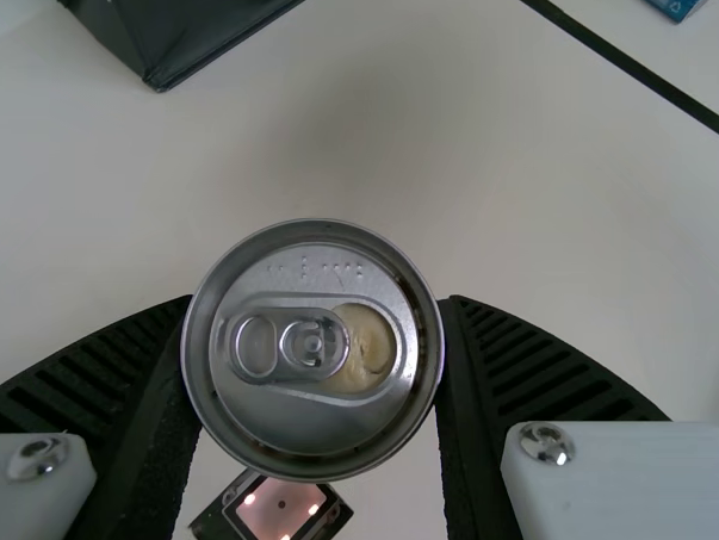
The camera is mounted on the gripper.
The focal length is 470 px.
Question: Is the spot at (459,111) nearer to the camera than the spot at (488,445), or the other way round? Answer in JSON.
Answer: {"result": "spot at (488,445)"}

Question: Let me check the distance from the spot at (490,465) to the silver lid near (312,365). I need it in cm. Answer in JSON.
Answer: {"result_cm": 3.9}

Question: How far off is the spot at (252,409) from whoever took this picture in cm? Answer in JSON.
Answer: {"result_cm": 9.7}

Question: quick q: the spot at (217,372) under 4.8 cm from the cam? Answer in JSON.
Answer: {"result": false}

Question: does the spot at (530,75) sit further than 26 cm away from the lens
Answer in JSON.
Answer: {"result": true}

